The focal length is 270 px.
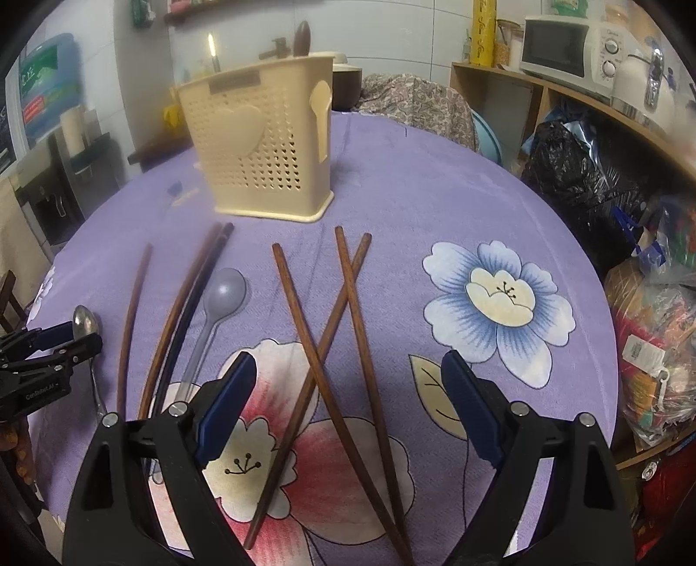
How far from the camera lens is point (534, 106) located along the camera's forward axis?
0.634 metres

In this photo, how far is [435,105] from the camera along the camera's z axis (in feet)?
2.083

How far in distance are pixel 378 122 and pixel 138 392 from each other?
1.832ft

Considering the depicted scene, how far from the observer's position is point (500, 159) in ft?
2.811

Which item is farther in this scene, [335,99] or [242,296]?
[335,99]

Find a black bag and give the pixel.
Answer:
[573,173]

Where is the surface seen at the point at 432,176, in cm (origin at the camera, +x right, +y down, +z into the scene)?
(10.9, -13.6, 31.7)

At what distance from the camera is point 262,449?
120 millimetres

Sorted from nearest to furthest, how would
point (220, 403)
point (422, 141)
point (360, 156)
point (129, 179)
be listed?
point (220, 403), point (360, 156), point (422, 141), point (129, 179)

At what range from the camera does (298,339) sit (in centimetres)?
16.8

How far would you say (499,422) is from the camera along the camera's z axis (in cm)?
6.4

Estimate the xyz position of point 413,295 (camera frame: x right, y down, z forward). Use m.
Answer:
(0.047, 0.010, 0.191)

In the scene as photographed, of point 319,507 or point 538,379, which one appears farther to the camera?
point 538,379

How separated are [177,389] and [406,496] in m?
0.151

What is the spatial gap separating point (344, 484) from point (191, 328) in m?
0.147

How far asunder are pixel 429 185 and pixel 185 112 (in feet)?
0.931

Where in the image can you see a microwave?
[561, 44]

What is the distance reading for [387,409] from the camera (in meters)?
0.137

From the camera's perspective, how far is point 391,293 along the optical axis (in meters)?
0.193
